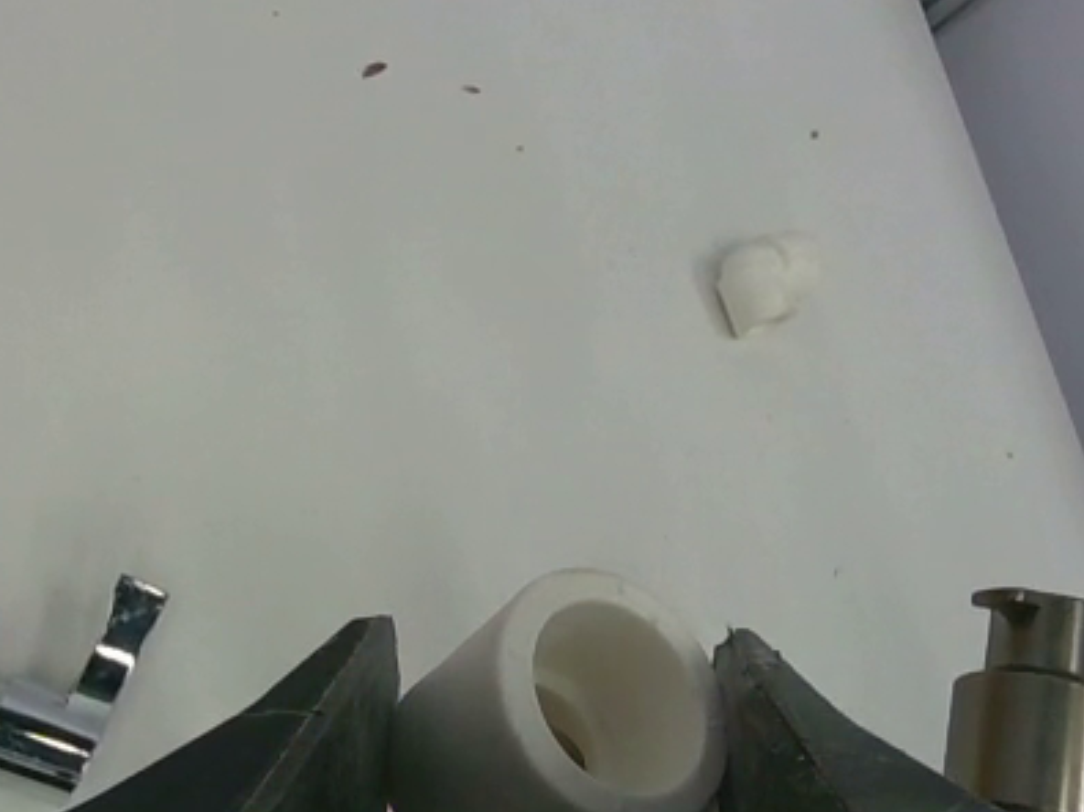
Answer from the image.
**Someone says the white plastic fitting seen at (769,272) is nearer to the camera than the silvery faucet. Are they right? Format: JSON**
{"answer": "no"}

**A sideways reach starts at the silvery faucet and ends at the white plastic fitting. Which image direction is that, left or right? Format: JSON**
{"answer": "right"}

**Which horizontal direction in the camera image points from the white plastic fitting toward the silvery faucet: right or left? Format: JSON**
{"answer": "left"}

